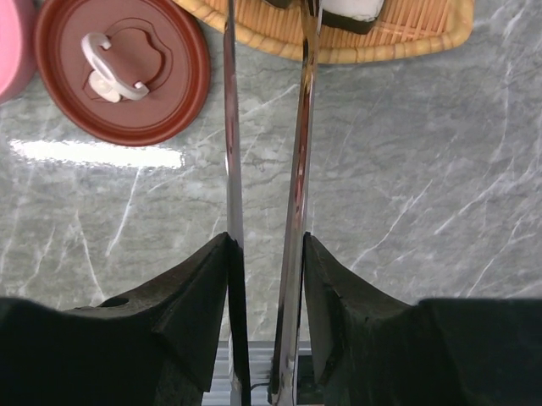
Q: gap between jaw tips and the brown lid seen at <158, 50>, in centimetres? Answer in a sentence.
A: Measured at the fingertips, my distance to the brown lid seen at <158, 50> is 16.4 centimetres.
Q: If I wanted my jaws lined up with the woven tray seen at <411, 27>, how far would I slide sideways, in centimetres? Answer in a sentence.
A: Laterally, the woven tray seen at <411, 27> lies away from the gripper tips by 9.5 centimetres right.
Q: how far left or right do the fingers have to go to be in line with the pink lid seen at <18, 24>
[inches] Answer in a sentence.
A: I need to move sideways to line up with the pink lid seen at <18, 24>, and the move is 6.4 inches left.
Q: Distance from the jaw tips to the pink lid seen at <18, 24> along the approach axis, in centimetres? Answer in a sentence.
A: Only counting the approach direction, the pink lid seen at <18, 24> is forward of the fingertip plane by 13.9 centimetres.
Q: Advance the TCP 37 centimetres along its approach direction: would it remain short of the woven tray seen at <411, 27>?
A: no
